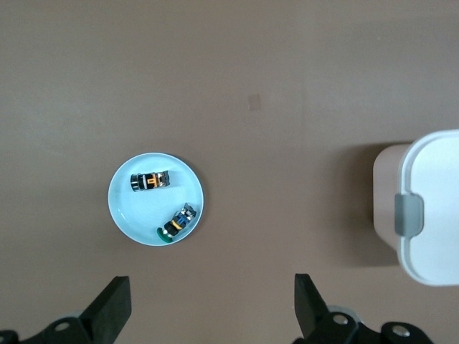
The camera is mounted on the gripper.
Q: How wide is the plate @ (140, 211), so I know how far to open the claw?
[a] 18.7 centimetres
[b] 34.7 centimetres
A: a
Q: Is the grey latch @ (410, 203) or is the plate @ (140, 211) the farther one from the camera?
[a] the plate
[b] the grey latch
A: a
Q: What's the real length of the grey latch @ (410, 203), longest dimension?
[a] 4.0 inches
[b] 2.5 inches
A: b
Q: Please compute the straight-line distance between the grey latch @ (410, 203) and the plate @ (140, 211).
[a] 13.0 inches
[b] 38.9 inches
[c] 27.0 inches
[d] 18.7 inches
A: d
